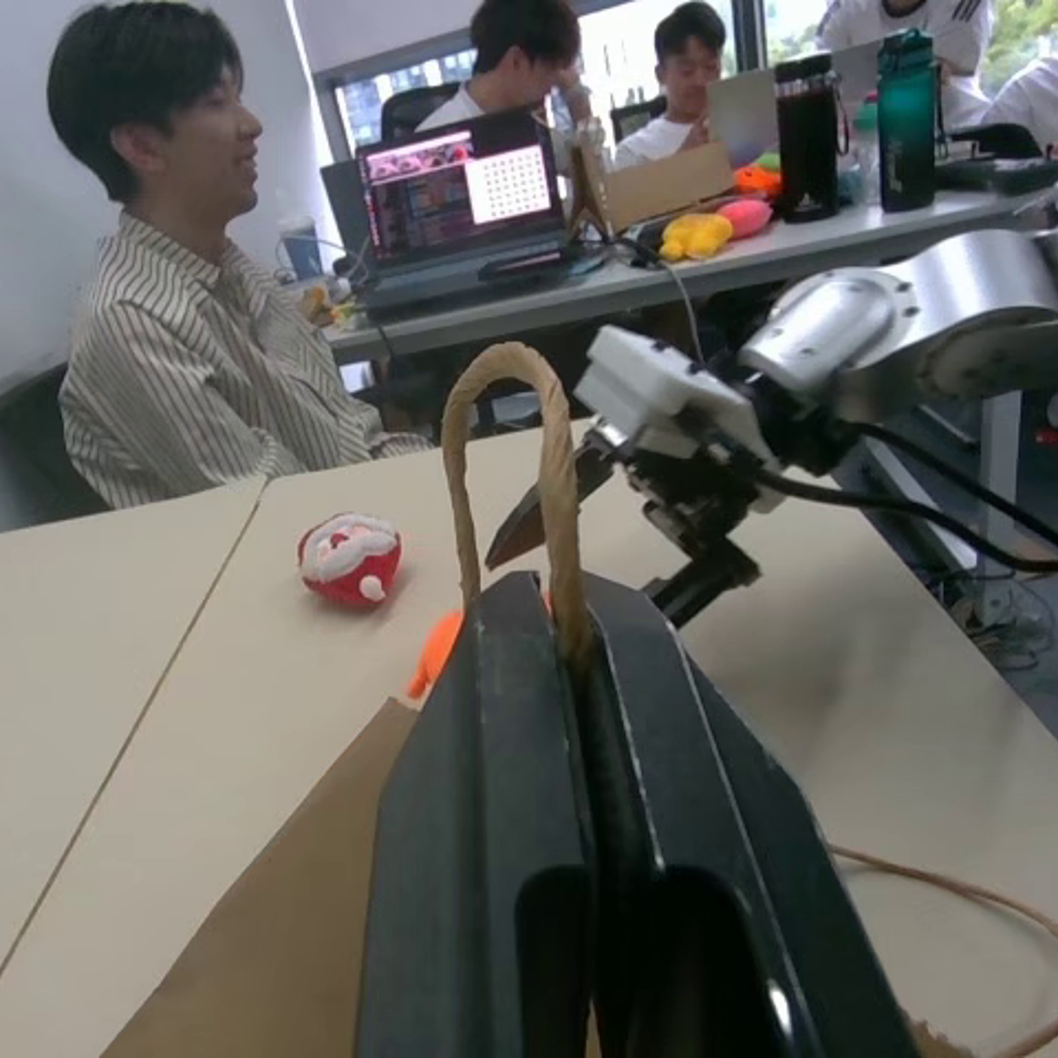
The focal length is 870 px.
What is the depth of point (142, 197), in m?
0.936
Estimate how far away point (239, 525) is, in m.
0.726
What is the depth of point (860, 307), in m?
0.337
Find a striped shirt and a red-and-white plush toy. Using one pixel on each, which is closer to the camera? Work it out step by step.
Striped shirt: at (199, 386), depth ≈ 87.8 cm
Red-and-white plush toy: at (351, 556), depth ≈ 53.3 cm
Depths: 53.3 < 87.8
Closer: red-and-white plush toy
